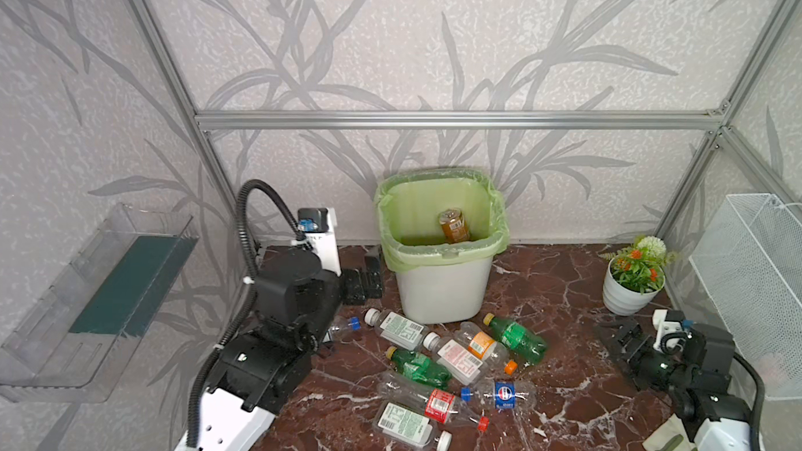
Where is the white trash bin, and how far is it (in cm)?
(441, 293), 101.1 cm
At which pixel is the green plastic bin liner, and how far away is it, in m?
(409, 208), 1.024 m
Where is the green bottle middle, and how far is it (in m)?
(418, 368), 0.939 m
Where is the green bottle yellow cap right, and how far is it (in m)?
(526, 346), 0.962 m
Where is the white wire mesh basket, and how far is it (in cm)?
(794, 333), 79.1 cm
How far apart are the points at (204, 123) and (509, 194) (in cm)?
76.2
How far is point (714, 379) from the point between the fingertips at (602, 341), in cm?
22.0
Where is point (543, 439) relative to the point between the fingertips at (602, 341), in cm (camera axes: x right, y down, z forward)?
-9.7, 21.2, 6.1
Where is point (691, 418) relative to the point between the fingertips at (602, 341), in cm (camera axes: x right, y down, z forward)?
3.4, 7.5, -23.0
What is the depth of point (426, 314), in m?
1.04
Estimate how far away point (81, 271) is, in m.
0.68
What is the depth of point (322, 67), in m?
0.90
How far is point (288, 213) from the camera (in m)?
0.51
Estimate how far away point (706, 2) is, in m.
0.82
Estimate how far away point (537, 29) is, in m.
0.85
